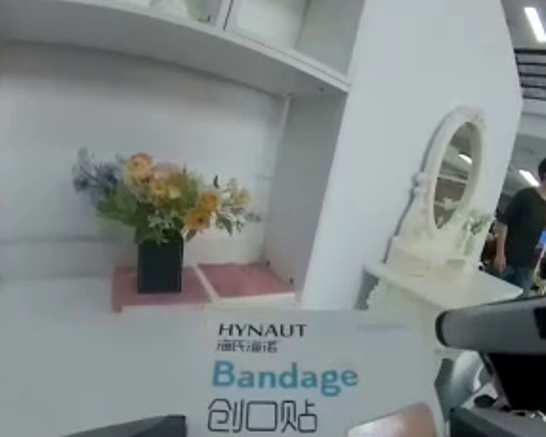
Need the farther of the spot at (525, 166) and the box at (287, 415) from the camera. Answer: The spot at (525, 166).
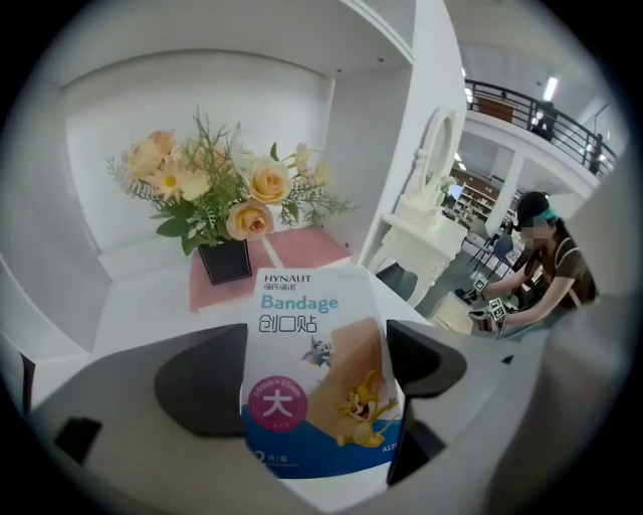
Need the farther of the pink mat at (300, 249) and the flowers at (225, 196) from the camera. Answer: The pink mat.
